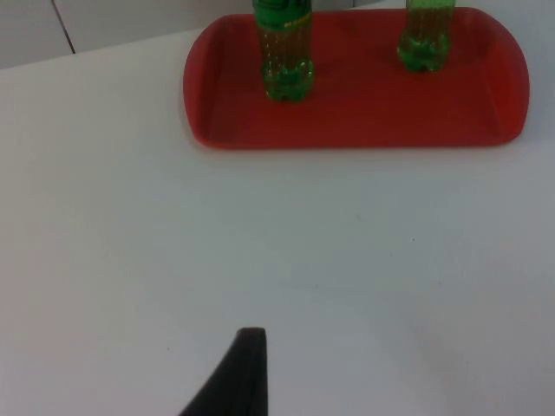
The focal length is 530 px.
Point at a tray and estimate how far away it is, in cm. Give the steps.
Location: (364, 112)
Endpoints: (183, 81), (528, 76)
Span in pixels = √((528 − 183)² + (81 − 76)²) = 345 px
True span ≈ 38.1 cm
Distance = focal length × true span ÷ span in pixels = 530 × 38.1 ÷ 345 = 58.5 cm
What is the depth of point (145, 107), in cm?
63.2
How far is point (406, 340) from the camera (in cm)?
42.2
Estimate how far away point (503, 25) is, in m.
0.695
